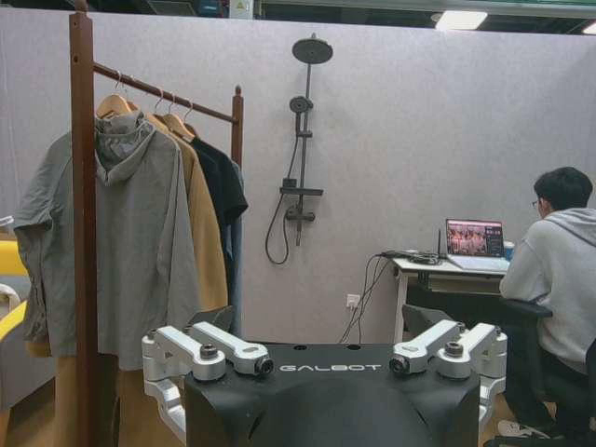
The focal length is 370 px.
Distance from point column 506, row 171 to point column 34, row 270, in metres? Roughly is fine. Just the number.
2.5

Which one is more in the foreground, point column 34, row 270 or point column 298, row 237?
point column 34, row 270

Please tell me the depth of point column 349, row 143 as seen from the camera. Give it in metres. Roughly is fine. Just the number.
2.4

